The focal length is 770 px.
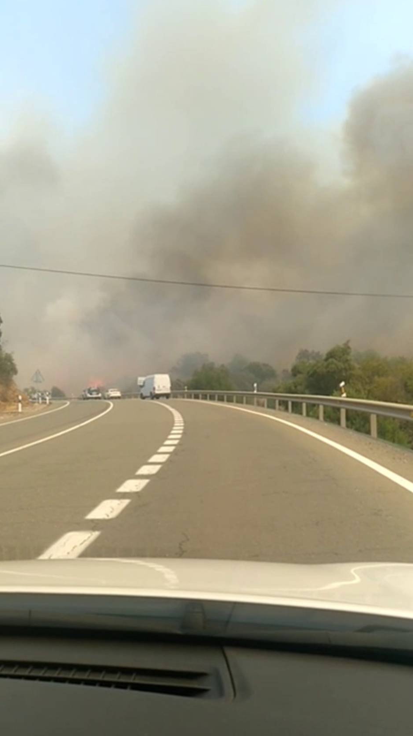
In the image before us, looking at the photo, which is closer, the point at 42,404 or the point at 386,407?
the point at 386,407

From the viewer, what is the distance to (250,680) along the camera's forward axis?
264 centimetres

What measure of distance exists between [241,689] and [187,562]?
1897 mm

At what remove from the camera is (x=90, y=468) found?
13.0 meters

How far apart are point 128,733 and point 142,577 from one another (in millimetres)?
1401

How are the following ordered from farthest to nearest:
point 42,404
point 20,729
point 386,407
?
point 42,404, point 386,407, point 20,729

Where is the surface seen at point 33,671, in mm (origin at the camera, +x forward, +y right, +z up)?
(2864, -645, -1130)

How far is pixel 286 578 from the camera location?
370 centimetres

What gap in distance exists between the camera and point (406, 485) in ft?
33.2

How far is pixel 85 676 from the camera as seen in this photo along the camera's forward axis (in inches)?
109

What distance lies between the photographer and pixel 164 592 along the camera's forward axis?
331 centimetres

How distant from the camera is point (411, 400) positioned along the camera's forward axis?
6406cm

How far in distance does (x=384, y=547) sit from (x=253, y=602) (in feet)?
12.2

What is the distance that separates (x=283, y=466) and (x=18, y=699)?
977cm

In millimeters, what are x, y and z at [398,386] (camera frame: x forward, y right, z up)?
(68308, 17034, -1681)

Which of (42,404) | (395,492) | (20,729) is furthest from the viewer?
(42,404)

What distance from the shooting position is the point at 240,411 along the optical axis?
32.6 meters

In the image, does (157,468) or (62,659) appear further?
(157,468)

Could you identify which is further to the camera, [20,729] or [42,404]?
[42,404]

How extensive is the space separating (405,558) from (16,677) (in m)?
4.06

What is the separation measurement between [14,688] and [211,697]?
0.70 metres

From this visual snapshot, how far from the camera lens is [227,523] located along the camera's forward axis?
7684 millimetres

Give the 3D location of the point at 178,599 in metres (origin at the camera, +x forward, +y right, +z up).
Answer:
(3.19, -0.12, -0.96)
